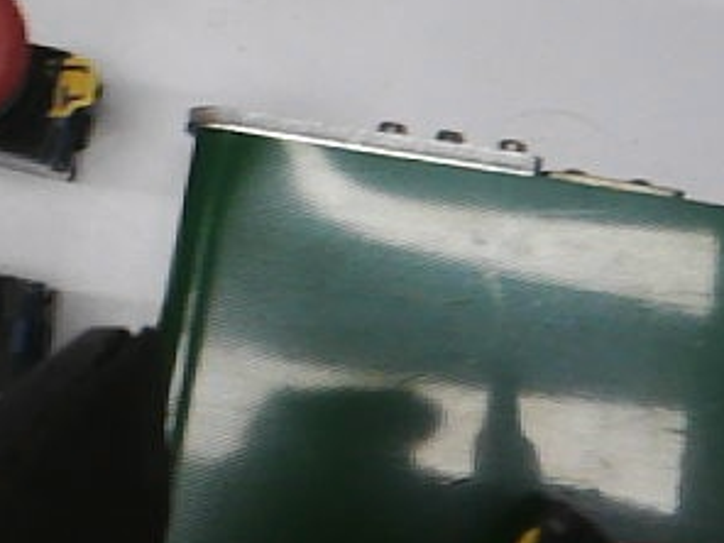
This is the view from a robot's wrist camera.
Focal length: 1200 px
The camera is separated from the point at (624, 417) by 261 millimeters.
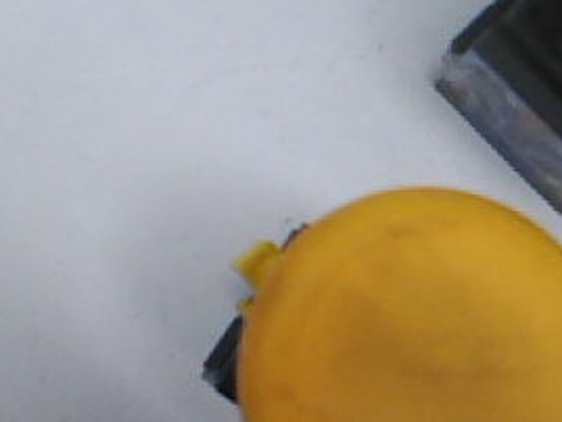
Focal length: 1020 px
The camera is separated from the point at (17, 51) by 175 millimeters.
